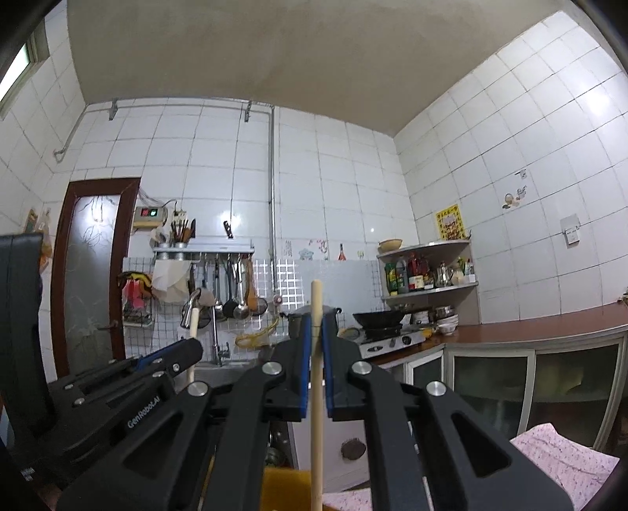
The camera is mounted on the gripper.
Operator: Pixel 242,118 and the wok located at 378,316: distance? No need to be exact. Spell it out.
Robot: six feet
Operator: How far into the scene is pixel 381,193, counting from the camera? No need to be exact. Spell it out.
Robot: seven feet
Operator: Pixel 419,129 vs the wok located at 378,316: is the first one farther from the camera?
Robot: yep
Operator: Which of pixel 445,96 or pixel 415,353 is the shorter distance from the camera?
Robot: pixel 415,353
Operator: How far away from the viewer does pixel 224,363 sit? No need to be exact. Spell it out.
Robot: four feet
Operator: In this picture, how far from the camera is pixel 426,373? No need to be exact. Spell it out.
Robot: four feet
